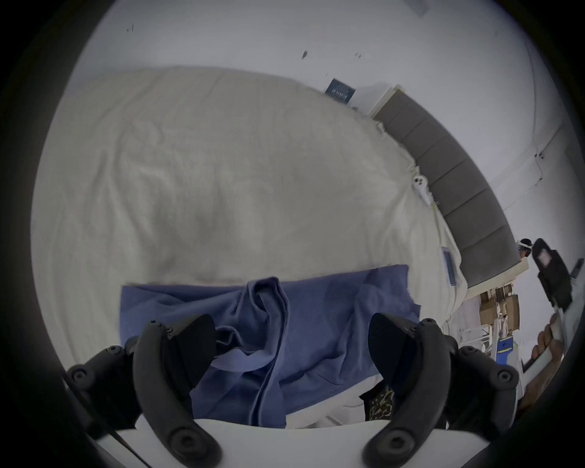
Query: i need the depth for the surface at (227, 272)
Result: 0.191m.
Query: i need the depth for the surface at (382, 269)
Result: 0.278m.
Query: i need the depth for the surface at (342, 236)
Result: 0.293m.
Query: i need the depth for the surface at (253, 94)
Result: 0.417m.
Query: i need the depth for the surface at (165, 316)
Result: 0.116m.
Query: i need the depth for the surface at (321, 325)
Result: 0.199m.
